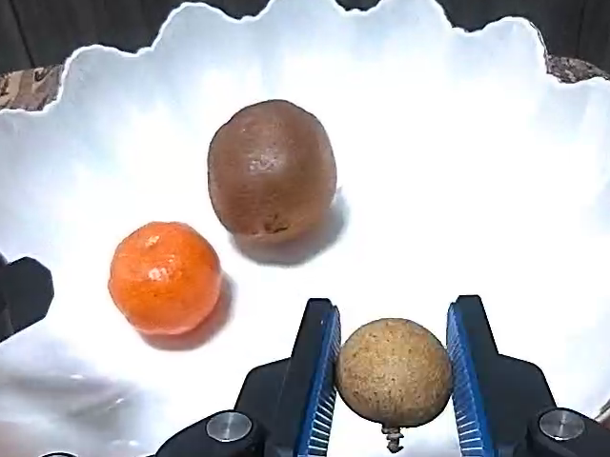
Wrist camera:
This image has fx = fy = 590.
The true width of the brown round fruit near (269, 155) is 2 inches.
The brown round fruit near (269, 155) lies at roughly 9 inches from the camera.
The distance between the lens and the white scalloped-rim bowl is 10 inches.
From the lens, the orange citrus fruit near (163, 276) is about 8 inches away.
